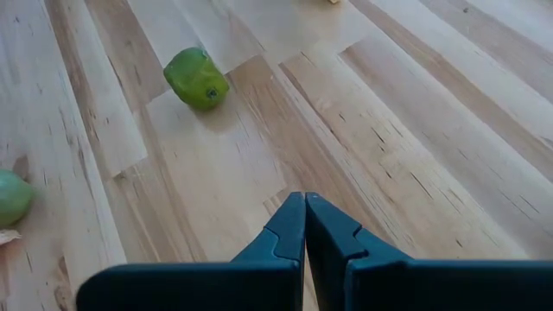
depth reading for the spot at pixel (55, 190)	23.2 cm
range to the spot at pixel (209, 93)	21.3 cm
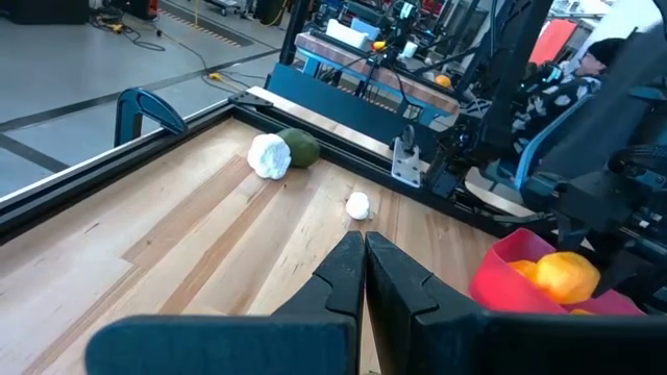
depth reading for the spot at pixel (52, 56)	234.5 cm
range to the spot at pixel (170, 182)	37.3 cm
